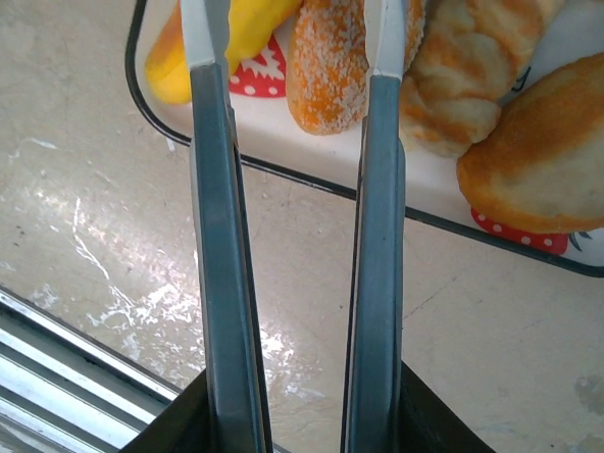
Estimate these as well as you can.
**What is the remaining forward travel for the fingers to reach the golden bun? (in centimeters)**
13.1 centimeters

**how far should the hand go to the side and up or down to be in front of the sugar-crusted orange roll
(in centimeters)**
right 1.2 centimeters and up 5.2 centimeters

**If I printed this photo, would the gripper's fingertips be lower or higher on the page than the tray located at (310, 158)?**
lower

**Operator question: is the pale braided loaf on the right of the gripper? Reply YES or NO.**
YES

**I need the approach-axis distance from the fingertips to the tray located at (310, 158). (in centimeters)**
17.6 centimeters

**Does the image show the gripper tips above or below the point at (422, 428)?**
above

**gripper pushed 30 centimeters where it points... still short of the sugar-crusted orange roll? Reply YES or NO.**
NO

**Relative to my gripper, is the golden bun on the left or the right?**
right

